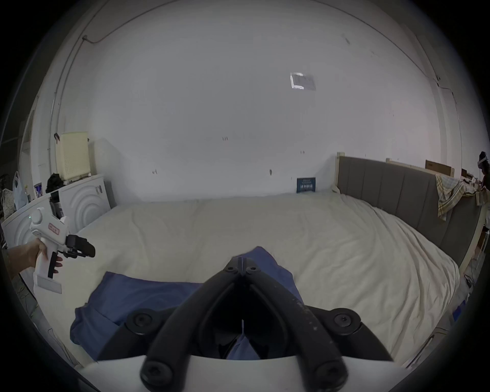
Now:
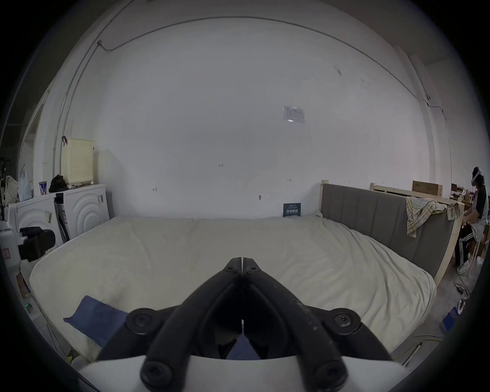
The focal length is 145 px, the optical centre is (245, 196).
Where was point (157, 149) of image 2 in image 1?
[153, 129]
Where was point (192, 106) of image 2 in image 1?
[188, 78]
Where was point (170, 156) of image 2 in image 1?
[168, 134]
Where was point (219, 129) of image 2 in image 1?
[220, 100]
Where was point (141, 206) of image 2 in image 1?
[142, 192]
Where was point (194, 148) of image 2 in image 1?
[193, 122]
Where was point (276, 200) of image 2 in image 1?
[288, 175]
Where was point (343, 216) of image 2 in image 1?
[363, 192]
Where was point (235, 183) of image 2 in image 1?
[242, 158]
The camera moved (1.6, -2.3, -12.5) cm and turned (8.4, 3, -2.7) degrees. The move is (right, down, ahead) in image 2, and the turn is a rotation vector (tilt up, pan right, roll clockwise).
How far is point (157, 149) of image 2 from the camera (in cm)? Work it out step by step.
Same point in image 1: (153, 129)
Lens distortion: too large to triangulate
Depth ≈ 113.2 cm
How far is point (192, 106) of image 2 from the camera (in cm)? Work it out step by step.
Same point in image 1: (188, 78)
Lens distortion: too large to triangulate
Depth ≈ 109.6 cm
